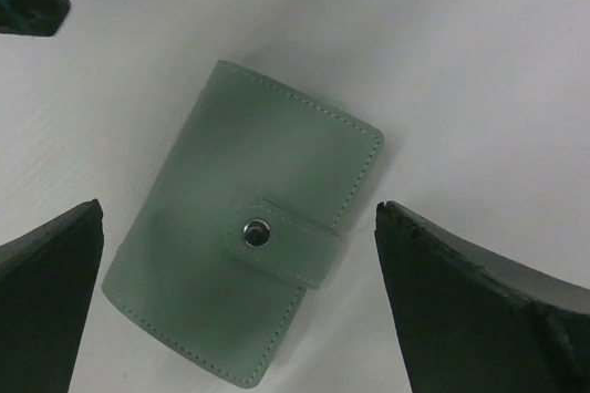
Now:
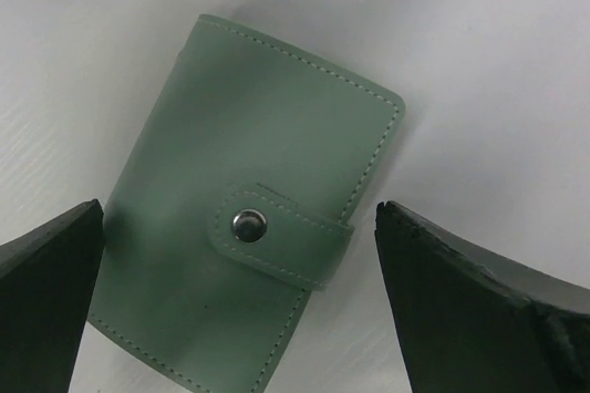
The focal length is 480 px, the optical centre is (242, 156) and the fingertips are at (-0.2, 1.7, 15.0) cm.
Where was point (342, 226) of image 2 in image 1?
[333, 236]
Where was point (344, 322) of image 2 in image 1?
[340, 315]
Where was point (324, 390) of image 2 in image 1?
[323, 372]
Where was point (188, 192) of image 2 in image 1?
[205, 205]
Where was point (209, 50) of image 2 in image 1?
[226, 88]
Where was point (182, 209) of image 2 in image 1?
[201, 219]
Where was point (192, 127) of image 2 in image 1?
[208, 153]
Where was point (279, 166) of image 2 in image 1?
[278, 186]
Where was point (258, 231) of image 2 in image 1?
[263, 238]
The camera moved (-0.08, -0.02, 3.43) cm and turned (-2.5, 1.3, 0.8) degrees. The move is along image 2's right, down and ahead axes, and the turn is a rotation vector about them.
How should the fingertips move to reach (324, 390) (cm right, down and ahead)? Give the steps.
Same point in image 1: (323, 372)
Lens distortion: small
Without the rotation = (323, 372) rotated by (2.5, -1.3, -0.8) degrees = (313, 346)
Shift in y = 346 - 390 = -44 px
Pixels from centre = 346 - 156 = 190 px
Depth = (focal length × move down - pixels from centre × move ahead) / shift = (480 × (-0.02) - 190 × 3.43) / (-44) = (-9.6 - 651.7) / (-44) = -661.3 / (-44) = 15.0 cm
Right of the camera = (x - centre x) × depth / focal length = (324 - 242) × 15.0 / 480 = 2.6 cm
Down from the camera = (y - centre y) × depth / focal length = (390 - 156) × 15.0 / 480 = 7.3 cm
Offset = (right, down, depth) - fingertips = (2.6, 7.3, 15.0) - (-0.2, 1.7, 15.0) = (2.8, 5.6, 0.0) cm
Between the fingers? no
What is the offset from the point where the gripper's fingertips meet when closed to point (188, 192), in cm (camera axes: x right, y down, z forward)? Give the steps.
Same point in image 1: (205, 205)
Lens distortion: small
Without the rotation = (205, 205) rotated by (2.5, -1.3, -0.8) degrees = (195, 185)
Shift in x = 195 - 188 = 7 px, too small to triangulate
Depth by eye ≈ 13.8 cm
Right of the camera = (x - centre x) × depth / focal length = (188 - 242) × 13.8 / 480 = -1.6 cm
Down from the camera = (y - centre y) × depth / focal length = (192 - 156) × 13.8 / 480 = 1.0 cm
Offset = (right, down, depth) - fingertips = (-1.6, 1.0, 13.8) - (-0.2, 1.7, 15.0) = (-1.4, -0.7, -1.2) cm
Between the fingers? maybe
